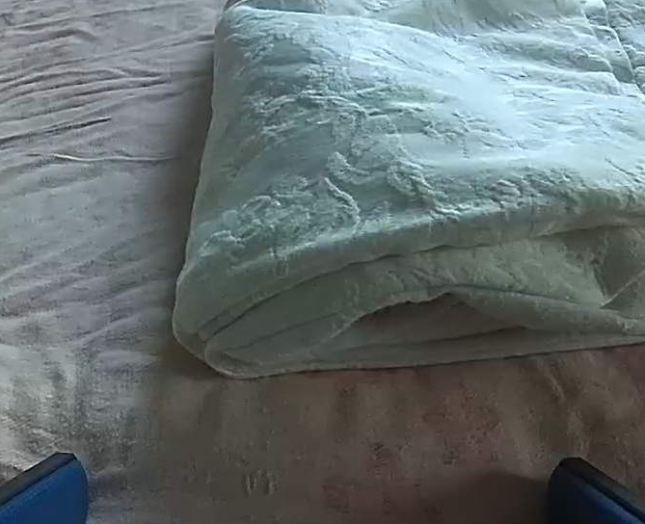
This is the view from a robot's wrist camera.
### What's the distance from my viewpoint to pixel (38, 52)?
11.7in

### what depth is pixel (329, 163) at
6.0in

### Work out how far the pants at pixel (529, 134) is from the camera's viewpoint.
6.2in

### How far does pixel (36, 449) lie from the point of view of this shot?
5.8in

### Estimate the distance from the camera to pixel (254, 104).
7.1in

### Which lies at the greater depth: pixel (445, 71) or pixel (379, 485)?
pixel (445, 71)

### Could you estimate how far pixel (141, 232) is from the camera?
7.9in

### Could you tell me how far apart pixel (445, 71) and the pants at pixel (529, 134) really are?
1.8in

